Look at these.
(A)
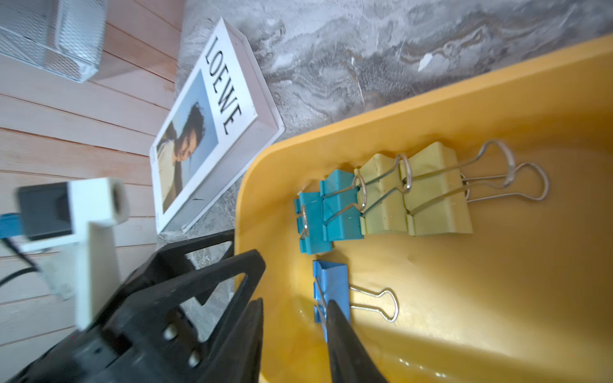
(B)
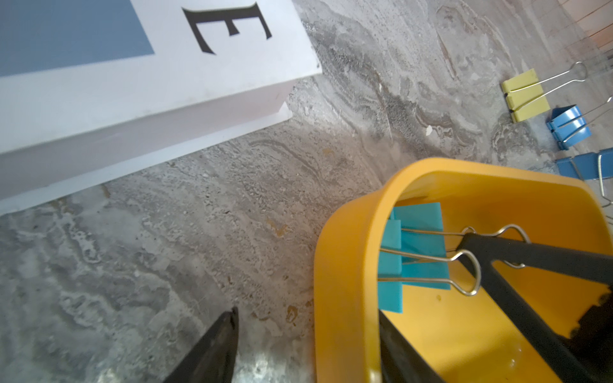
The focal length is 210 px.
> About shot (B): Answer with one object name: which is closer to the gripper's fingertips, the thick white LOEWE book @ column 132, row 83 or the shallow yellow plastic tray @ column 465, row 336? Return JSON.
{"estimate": "thick white LOEWE book"}
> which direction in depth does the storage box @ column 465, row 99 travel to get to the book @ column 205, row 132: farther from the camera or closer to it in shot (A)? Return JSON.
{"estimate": "farther"}
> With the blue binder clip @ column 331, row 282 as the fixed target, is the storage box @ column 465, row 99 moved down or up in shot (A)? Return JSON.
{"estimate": "down"}
